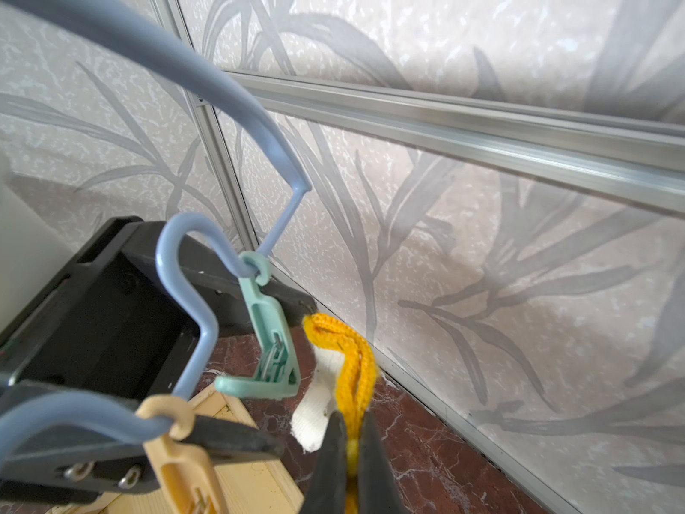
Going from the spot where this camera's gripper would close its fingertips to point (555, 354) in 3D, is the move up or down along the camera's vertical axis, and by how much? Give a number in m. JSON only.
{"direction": "down", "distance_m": 0.038}

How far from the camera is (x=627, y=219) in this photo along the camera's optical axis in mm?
192

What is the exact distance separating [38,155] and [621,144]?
688 millimetres

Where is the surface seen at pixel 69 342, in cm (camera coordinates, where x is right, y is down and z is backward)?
(-9.7, 2.9, -10.5)

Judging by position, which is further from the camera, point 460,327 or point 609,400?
point 460,327

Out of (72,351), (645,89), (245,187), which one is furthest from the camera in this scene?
(245,187)

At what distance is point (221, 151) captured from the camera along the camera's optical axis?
59.9 cm

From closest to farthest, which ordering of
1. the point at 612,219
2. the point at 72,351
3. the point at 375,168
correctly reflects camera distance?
the point at 72,351 < the point at 612,219 < the point at 375,168

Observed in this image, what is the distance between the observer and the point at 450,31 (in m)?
0.22

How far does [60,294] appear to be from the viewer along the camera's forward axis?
11.4 cm

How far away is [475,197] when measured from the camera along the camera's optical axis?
0.26 metres

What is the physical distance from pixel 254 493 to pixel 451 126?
1.492ft

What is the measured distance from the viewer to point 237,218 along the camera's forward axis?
0.68m

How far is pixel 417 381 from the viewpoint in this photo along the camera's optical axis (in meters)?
0.48

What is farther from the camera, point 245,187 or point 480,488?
point 245,187

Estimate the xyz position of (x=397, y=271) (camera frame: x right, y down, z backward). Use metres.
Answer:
(0.076, 0.019, -0.398)

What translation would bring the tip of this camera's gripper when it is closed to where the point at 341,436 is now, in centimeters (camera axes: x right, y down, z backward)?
(-0.3, -0.4, 1.4)

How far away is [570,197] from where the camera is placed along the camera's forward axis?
210 millimetres

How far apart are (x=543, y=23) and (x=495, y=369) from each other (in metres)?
0.32

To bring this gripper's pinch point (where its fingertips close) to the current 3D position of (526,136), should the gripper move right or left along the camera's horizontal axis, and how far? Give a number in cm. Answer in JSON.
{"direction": "right", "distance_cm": 11.2}

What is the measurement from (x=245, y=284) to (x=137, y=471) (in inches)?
3.09

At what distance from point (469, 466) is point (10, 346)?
456 millimetres

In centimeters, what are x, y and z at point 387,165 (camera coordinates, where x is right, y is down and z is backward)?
(5.1, -9.5, -32.2)

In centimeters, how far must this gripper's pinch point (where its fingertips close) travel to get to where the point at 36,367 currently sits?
10.4

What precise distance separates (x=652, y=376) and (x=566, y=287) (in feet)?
0.29

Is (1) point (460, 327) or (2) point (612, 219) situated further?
(1) point (460, 327)

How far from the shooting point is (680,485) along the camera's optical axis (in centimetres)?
24.8
